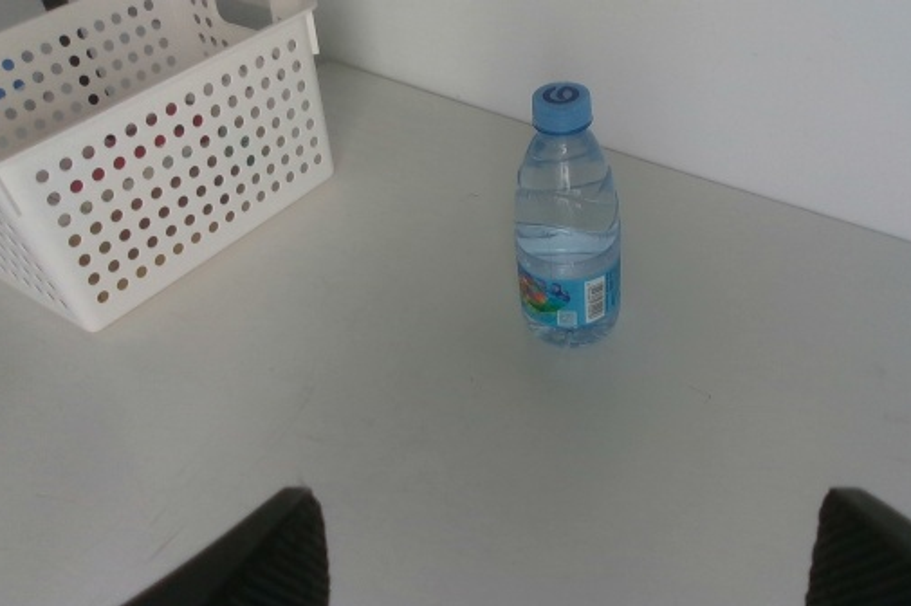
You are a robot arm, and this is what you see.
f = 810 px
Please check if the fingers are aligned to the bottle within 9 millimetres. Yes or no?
No.
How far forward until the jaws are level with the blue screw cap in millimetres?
I'd say 344 millimetres.
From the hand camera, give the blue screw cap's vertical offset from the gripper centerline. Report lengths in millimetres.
Jog 33 millimetres up.
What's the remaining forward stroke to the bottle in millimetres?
Something like 347 millimetres.
